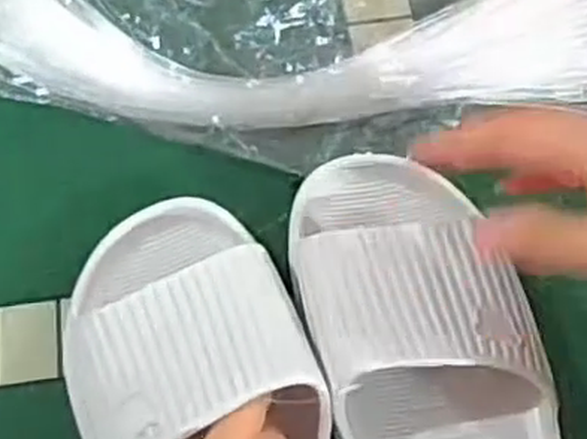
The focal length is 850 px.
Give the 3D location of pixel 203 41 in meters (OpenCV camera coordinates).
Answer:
(-0.049, -0.097, 0.456)

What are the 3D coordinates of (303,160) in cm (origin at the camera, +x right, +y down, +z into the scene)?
(0.5, -3.2, 45.0)

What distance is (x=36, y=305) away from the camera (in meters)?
0.426

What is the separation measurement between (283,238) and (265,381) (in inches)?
3.87

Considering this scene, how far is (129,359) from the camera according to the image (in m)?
0.367

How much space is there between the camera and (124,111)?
0.445 m

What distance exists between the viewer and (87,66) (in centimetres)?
45.1

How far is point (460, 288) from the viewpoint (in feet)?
1.235

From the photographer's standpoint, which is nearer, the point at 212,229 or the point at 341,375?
the point at 341,375

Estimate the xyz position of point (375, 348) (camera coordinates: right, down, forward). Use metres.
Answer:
(0.034, 0.054, 0.362)

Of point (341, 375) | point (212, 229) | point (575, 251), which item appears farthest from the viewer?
point (212, 229)

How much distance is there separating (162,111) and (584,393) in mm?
251

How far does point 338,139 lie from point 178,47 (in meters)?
0.100

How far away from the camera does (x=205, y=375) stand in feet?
1.148

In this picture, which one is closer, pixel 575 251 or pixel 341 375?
pixel 575 251

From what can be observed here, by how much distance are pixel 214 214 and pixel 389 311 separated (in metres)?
0.103

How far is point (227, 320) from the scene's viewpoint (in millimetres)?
367

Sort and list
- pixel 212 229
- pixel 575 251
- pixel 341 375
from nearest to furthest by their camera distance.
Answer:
pixel 575 251, pixel 341 375, pixel 212 229

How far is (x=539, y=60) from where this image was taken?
45.0 cm

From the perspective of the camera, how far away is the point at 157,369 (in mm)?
358

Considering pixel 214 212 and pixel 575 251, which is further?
pixel 214 212

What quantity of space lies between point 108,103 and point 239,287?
13.6cm

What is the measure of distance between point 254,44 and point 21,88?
133 mm
